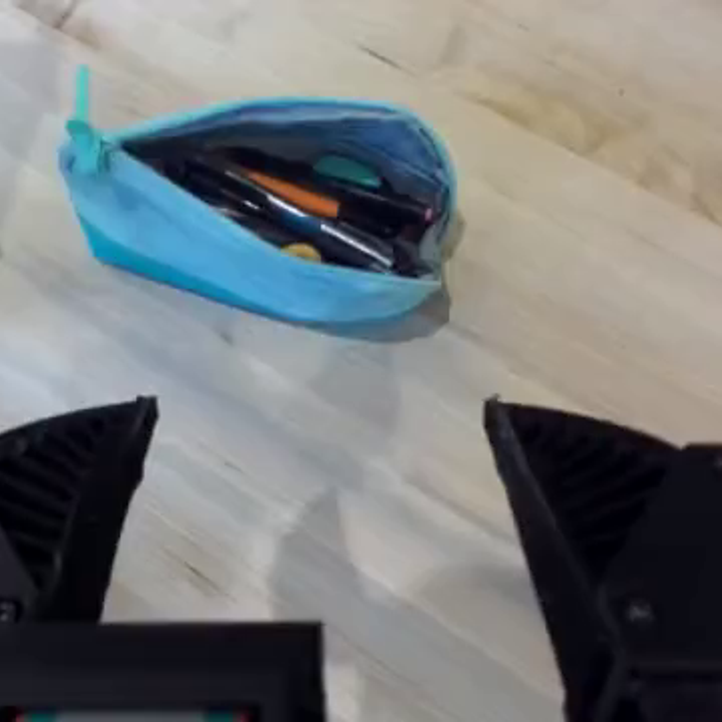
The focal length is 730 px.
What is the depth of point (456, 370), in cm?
43.4
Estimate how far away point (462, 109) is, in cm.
46.9
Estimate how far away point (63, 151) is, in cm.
41.4
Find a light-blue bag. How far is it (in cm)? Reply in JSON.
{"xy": [159, 233], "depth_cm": 41.7}
